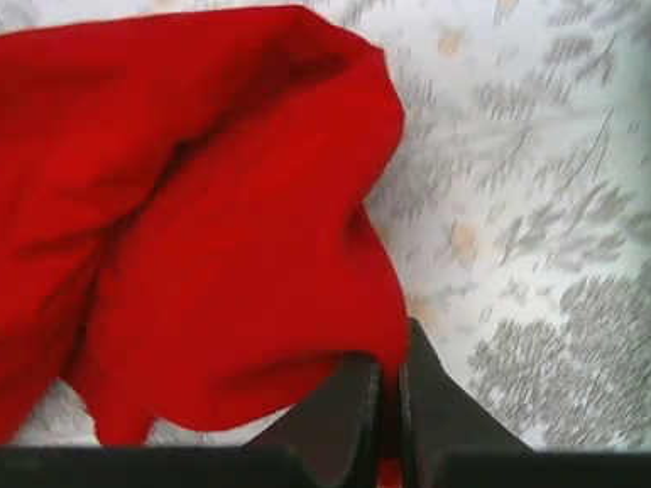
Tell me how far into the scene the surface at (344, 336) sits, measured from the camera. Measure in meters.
Depth: 0.135 m.

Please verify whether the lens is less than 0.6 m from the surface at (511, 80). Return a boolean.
True

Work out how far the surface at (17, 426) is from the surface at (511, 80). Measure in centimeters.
The distance is about 28.7 cm.

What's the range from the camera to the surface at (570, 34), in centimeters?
31.1 cm.

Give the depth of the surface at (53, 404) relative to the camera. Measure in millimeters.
Estimated at 349 mm.

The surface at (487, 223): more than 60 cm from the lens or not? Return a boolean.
False

